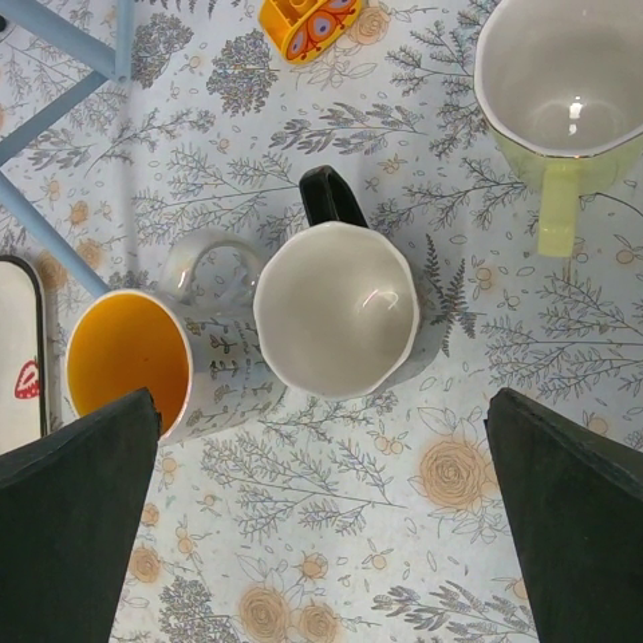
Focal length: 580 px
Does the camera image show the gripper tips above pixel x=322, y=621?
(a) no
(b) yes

(b) yes

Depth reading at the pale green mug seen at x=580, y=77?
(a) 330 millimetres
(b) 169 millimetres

(a) 330 millimetres

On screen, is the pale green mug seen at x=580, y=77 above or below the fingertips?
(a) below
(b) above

(b) above

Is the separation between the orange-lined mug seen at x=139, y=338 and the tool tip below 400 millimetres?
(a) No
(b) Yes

(b) Yes

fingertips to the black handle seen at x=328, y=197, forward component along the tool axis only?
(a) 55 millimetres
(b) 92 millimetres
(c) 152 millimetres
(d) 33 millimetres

(c) 152 millimetres

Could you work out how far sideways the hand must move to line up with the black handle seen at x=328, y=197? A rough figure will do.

right by 3 millimetres

